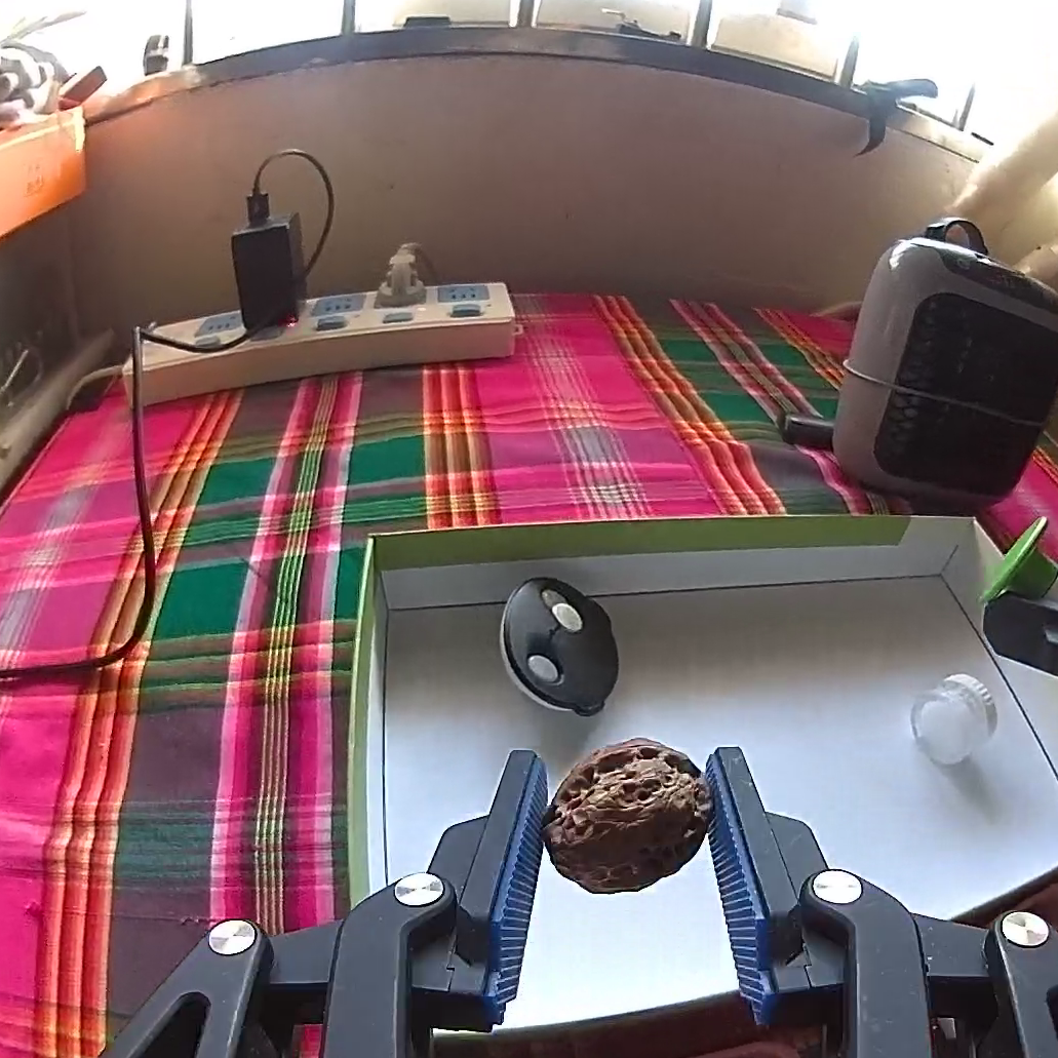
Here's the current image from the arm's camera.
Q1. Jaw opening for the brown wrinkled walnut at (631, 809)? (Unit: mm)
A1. About 30 millimeters.

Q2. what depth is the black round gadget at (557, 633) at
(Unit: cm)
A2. About 18.9 centimeters.

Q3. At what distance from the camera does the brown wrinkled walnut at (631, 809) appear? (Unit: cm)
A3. About 10.1 centimeters.

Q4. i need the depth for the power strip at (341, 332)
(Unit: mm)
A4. About 315 millimeters.

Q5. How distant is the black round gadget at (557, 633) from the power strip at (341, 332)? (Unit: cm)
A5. About 25.2 centimeters.

